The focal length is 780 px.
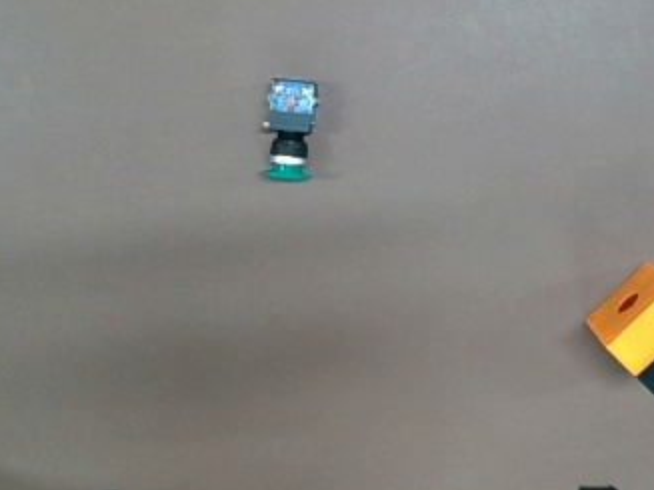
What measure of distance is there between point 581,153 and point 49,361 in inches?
19.09

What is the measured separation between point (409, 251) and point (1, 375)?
14.64 inches

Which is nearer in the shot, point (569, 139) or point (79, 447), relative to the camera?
point (569, 139)

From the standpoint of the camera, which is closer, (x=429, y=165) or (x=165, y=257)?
(x=429, y=165)

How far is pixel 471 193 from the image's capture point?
625 millimetres

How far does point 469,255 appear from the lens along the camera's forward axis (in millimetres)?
635

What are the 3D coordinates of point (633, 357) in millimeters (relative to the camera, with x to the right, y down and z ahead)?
(227, 83, 559)

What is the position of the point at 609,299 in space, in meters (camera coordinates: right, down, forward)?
(0.234, 0.045, 0.625)

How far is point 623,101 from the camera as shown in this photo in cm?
59.6

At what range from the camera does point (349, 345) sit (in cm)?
66.3

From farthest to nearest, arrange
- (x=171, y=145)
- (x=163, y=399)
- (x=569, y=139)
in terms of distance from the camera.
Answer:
(x=163, y=399)
(x=171, y=145)
(x=569, y=139)

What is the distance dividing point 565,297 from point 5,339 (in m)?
0.480

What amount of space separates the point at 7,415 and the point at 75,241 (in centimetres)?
17.1

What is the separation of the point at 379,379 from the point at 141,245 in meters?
0.230

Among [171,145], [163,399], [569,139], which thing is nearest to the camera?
[569,139]

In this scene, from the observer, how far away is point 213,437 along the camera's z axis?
69.4 centimetres

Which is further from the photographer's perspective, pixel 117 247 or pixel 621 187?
pixel 117 247

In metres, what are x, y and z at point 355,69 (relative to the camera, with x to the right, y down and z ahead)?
(0.023, -0.141, 0.618)

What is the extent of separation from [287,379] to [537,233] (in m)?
0.246

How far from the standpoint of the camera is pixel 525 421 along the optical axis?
25.90 inches

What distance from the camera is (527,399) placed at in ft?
2.144

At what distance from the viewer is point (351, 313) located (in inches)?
25.88

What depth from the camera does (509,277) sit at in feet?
2.082
